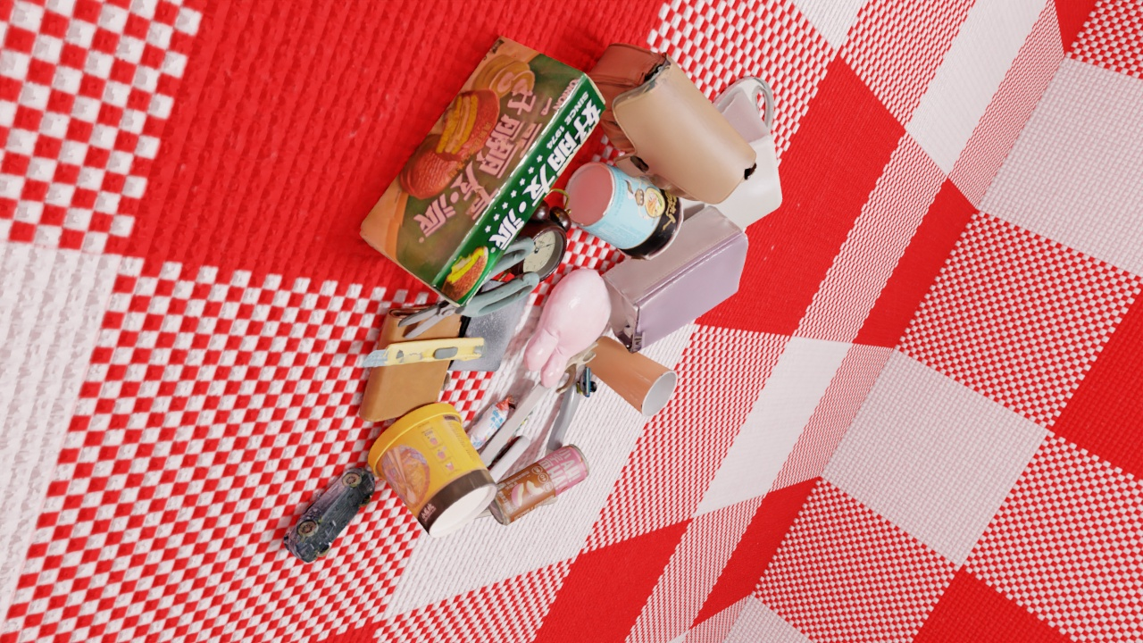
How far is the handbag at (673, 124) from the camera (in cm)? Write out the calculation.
Opposite edges: (599, 60), (725, 200)
Real size ≈ 20.6 cm
Apparent size = √((725 − 599)² + (200 − 60)²) = 188 px
Focal length ≈ 820 px
Depth = focal length × real size ÷ apparent size = 820 × 20.6 ÷ 188 = 89.9 cm
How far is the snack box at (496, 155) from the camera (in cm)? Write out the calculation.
Opposite edges: (560, 61), (408, 271)
Real size ≈ 24.4 cm
Apparent size = √((560 − 408)² + (271 − 61)²) = 259 px
Depth = focal length × real size ÷ apparent size = 820 × 24.4 ÷ 259 = 77.3 cm
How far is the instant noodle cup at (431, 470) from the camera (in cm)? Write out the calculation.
Opposite edges: (400, 418), (471, 521)
Real size ≈ 14.4 cm
Apparent size = √((471 − 400)² + (521 − 418)²) = 125 px
Depth = focal length × real size ÷ apparent size = 820 × 14.4 ÷ 125 = 94.5 cm
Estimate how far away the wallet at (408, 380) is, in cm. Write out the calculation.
Opposite edges: (417, 306), (384, 421)
Real size ≈ 13.2 cm
Apparent size = √((417 − 384)² + (421 − 306)²) = 120 px
Depth = focal length × real size ÷ apparent size = 820 × 13.2 ÷ 120 = 90.2 cm
